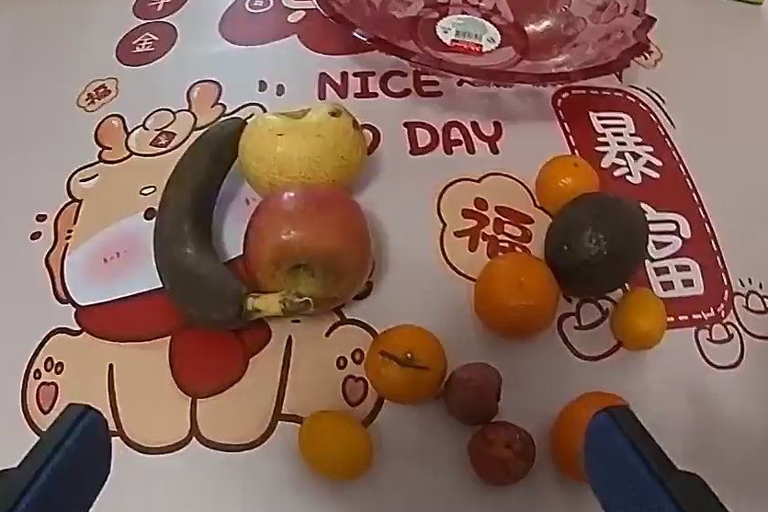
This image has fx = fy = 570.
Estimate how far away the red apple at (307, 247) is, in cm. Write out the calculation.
Physical span ~ 6.3 cm
Opposite edges: (242, 252), (371, 244)
Span in pixels = sqrt((371 - 242)**2 + (252 - 244)**2) = 129 px
Depth = focal length * physical span / span in pixels = 570 * 6.3 / 129 = 27.8 cm
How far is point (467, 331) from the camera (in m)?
0.30
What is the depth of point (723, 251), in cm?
32.6
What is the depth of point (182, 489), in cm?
25.7
